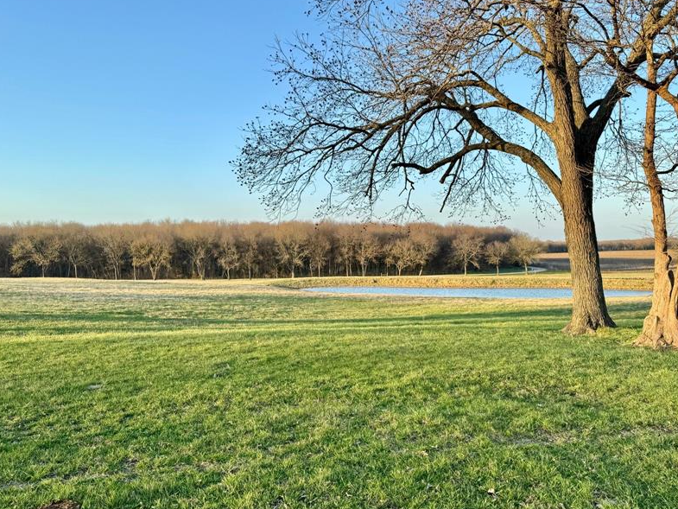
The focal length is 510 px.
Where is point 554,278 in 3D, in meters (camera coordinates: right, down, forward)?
(23.07, 2.63, 53.50)

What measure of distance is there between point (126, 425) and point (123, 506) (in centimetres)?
231

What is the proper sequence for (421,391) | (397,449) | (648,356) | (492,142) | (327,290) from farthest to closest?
(327,290) → (492,142) → (648,356) → (421,391) → (397,449)

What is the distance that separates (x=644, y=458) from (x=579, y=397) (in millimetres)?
2223

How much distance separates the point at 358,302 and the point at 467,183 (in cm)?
1856

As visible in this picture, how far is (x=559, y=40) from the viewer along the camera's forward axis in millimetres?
9089

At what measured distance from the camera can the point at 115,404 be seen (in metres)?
6.93

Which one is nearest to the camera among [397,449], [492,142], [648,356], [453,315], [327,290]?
[397,449]

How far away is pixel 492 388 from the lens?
7.05 metres

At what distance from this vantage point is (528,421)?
5.54 m

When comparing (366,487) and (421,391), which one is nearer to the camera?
(366,487)

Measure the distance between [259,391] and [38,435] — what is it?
2.68 meters

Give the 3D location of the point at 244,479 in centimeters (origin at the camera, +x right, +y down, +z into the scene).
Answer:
(-79, 190, 428)

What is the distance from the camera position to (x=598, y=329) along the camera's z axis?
11409mm

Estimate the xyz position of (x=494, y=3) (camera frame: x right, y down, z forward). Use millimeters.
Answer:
(2923, -4687, 9643)

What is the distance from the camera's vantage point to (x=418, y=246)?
77.2m

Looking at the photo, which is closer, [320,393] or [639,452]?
[639,452]

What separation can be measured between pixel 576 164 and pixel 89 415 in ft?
35.3

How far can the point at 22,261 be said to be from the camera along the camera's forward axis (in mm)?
79385

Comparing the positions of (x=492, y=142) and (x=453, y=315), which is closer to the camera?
(x=492, y=142)

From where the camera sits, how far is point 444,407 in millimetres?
6217

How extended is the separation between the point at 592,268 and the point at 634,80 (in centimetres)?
432

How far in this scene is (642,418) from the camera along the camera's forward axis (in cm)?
553
